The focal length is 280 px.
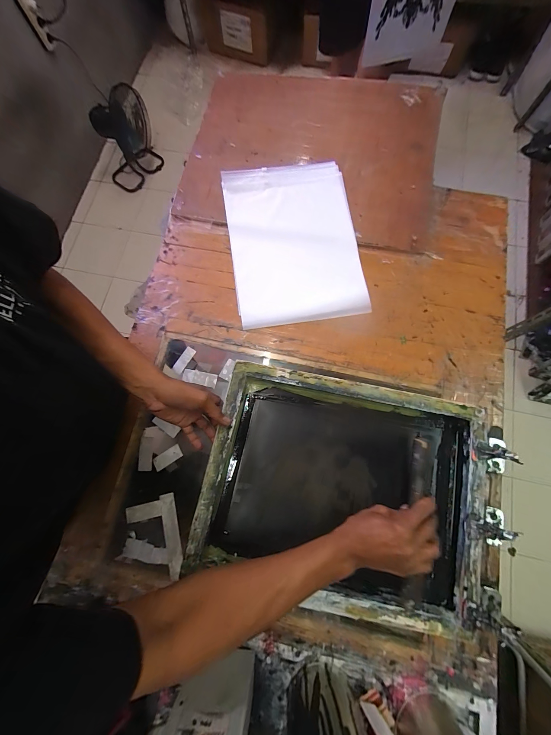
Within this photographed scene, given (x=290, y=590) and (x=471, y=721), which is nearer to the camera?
(x=290, y=590)

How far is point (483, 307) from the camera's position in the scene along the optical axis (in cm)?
57.6

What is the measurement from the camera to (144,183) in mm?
1526

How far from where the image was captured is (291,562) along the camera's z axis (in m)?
0.36

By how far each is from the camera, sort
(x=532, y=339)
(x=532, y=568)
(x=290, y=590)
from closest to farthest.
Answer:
(x=290, y=590) < (x=532, y=568) < (x=532, y=339)

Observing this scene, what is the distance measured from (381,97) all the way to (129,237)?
1320 millimetres

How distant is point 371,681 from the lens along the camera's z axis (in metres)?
0.43

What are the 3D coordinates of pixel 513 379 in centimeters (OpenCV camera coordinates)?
(108.9, 5.6, 128.8)

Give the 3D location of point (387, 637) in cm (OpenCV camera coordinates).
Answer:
(18.0, 43.3, 45.1)

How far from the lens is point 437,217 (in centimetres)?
62.8

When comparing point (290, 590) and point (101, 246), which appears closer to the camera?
point (290, 590)

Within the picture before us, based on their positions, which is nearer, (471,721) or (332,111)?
(471,721)

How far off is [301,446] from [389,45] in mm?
1370

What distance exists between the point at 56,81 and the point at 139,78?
19.32 inches

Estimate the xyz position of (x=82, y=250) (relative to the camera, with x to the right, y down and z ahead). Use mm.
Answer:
(-1005, -606, 1465)

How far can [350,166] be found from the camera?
25.40 inches

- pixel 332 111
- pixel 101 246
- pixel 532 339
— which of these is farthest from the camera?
pixel 101 246

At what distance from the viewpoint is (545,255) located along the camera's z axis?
52.93 inches

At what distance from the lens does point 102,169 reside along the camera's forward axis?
4.940 ft

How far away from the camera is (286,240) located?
61.8 centimetres

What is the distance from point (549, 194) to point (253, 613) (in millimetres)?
2146

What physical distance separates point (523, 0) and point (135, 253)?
89.10 inches

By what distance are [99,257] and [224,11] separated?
140.4 cm
